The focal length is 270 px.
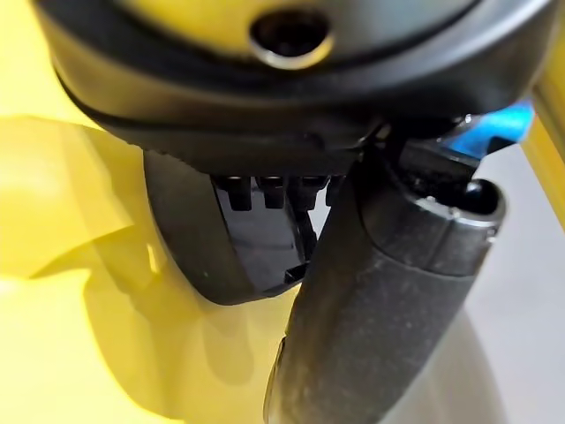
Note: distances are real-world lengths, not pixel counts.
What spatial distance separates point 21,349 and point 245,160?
7.5cm

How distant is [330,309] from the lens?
0.067 meters

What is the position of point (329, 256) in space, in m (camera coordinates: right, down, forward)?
(0.009, 0.009, 0.068)

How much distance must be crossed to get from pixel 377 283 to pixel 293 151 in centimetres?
3.6

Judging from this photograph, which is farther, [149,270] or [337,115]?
[149,270]

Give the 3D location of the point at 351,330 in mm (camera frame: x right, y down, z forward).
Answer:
(14, 26, 65)

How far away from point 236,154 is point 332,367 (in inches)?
2.37

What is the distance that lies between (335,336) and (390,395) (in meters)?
0.022

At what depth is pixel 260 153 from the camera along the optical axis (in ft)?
0.215

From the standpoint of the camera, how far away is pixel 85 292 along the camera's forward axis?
0.283ft

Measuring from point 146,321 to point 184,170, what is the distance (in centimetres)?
6.5

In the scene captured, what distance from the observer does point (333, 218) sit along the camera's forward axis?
6.8 centimetres

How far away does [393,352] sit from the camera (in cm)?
6.4

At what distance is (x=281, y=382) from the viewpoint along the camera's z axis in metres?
0.087

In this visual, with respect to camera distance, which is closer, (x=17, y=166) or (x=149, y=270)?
(x=17, y=166)

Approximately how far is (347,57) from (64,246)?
0.099 m

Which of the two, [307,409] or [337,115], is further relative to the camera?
[307,409]

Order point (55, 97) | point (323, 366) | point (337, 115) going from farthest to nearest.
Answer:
point (55, 97), point (323, 366), point (337, 115)

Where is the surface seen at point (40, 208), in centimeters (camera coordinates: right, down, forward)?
(-7.8, -0.5, 8.3)

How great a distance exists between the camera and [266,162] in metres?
0.072

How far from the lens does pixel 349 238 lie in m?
0.062

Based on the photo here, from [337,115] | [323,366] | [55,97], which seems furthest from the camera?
[55,97]

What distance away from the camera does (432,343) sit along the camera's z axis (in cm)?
6.2
